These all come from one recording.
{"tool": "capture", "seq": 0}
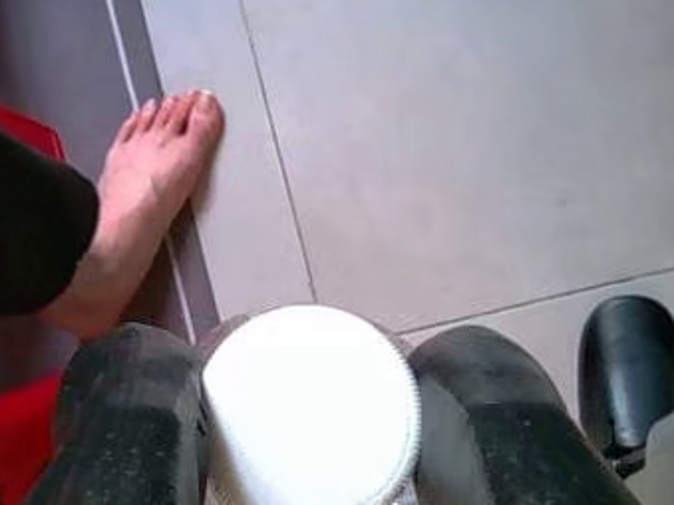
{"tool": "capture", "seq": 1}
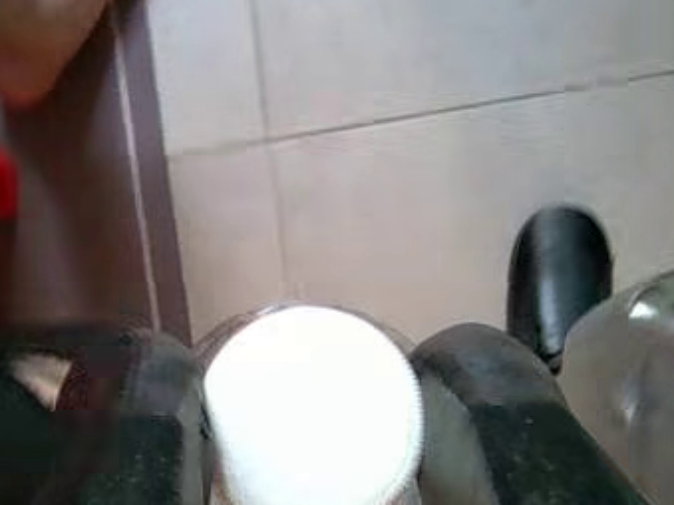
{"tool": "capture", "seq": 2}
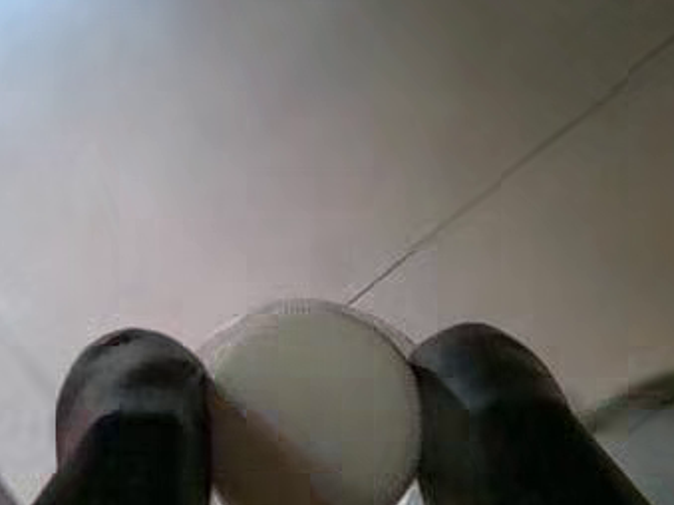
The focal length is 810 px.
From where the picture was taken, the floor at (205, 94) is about 68.0 cm away.
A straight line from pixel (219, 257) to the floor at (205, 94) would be 13.6 cm long.
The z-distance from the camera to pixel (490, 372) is 8.6 cm.
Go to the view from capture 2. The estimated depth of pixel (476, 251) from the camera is 64.7 cm.
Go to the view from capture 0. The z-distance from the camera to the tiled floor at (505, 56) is 65.7 cm.
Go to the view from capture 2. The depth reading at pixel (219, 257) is 67.7 cm.
